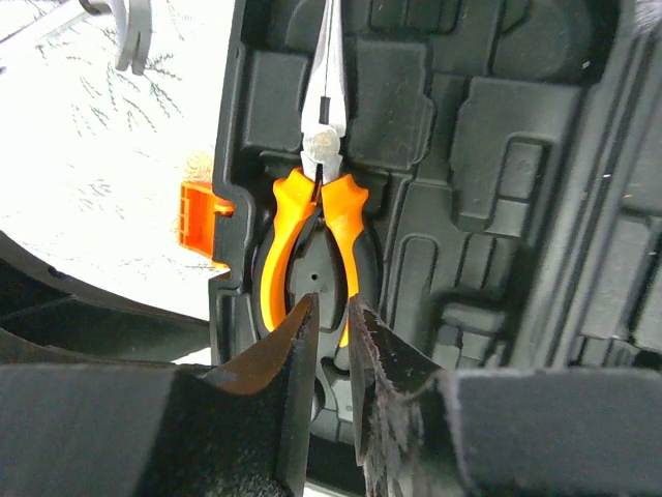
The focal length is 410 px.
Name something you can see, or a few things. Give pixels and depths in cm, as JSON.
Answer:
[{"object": "black soft zip tool case", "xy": [497, 155], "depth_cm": 15.5}, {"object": "orange-handled pliers", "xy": [343, 208], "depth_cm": 16.9}]

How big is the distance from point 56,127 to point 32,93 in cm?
2.3

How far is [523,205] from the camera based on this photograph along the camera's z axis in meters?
0.16

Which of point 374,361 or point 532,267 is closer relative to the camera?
point 374,361

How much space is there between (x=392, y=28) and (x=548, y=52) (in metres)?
0.06

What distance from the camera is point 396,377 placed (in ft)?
0.24

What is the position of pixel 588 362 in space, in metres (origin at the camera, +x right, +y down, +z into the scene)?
(0.117, 0.050, 0.184)

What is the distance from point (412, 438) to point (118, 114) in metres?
0.24

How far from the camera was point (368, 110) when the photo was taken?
0.530 feet

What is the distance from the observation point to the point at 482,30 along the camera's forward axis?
0.531ft

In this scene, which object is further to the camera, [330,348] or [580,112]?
[330,348]

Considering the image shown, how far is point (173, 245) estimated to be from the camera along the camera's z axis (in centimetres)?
23.4

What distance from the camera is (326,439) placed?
0.23 metres

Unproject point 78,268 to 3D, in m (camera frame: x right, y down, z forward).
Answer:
(-0.164, 0.010, 0.257)

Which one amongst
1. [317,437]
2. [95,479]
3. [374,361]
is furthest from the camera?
[317,437]

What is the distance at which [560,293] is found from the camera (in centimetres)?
15.7

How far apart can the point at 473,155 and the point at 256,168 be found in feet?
0.31

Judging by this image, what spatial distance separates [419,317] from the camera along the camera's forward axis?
19.4 cm
